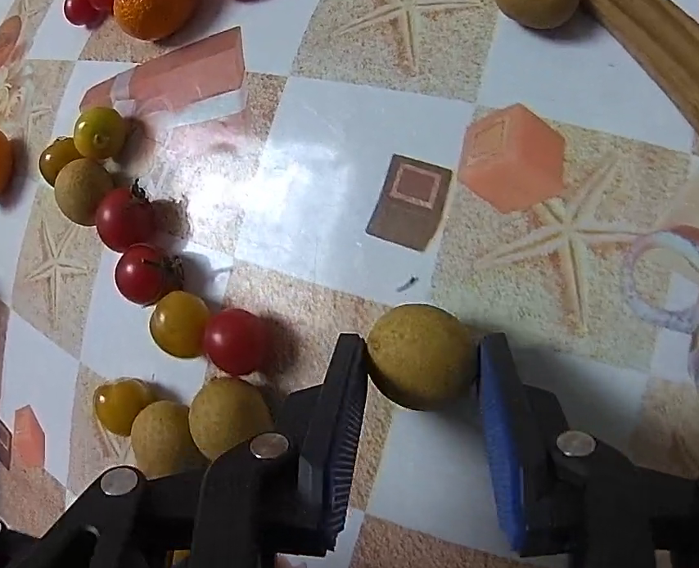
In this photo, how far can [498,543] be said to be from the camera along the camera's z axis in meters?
0.130

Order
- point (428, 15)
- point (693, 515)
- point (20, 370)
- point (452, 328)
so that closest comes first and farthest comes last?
point (693, 515), point (452, 328), point (428, 15), point (20, 370)

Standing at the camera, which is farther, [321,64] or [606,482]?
[321,64]

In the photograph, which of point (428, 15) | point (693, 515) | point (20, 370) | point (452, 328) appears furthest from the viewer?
point (20, 370)

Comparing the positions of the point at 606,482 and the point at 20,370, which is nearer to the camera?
the point at 606,482

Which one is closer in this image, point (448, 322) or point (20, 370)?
point (448, 322)

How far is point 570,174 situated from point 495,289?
0.127 ft

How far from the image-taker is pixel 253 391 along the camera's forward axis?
14.6 cm

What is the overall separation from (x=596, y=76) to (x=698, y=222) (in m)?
0.053

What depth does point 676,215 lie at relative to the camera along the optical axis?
117 millimetres

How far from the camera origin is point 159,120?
184 millimetres

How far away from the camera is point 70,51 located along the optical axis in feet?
0.705

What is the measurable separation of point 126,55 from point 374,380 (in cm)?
18.1

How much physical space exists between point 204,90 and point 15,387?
175 mm

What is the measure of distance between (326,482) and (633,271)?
0.098 m

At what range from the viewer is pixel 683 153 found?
0.382 feet

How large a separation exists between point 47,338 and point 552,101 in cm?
22.6

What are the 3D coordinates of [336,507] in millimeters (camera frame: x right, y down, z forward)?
(-3, 37, 77)

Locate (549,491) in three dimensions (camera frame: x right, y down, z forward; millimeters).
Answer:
(31, 34, 72)

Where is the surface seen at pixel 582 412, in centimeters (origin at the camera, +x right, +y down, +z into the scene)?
(6.2, 3.7, 12.4)

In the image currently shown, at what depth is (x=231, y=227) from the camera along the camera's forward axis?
16.7 cm

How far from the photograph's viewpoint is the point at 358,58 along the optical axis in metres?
0.154

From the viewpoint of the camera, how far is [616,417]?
121 mm
